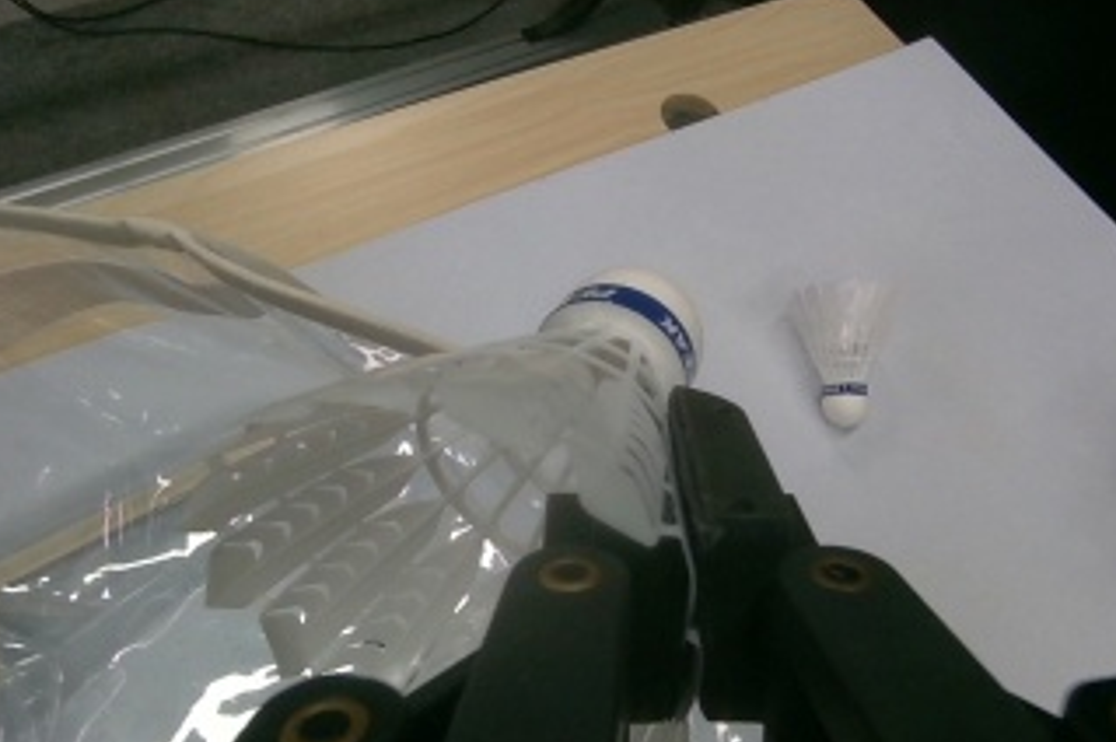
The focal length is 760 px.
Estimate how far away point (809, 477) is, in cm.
43.0
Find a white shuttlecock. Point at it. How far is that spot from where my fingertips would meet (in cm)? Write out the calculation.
Where the fingertips would meet: at (653, 456), depth ≈ 11.4 cm
White shuttlecock: at (837, 309), depth ≈ 42.7 cm
Ahead = object depth - fingertip depth = 42.7 - 11.4 = 31.3 cm
Right of the fingertips ≈ 13.0 cm
Down from the fingertips ≈ -6.2 cm
Straight-line distance = √(ahead² + right² + down²) = √(31.3² + 13.0² + (-6.2)²) = 34.5 cm
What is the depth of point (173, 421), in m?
0.361
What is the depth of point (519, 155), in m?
0.510
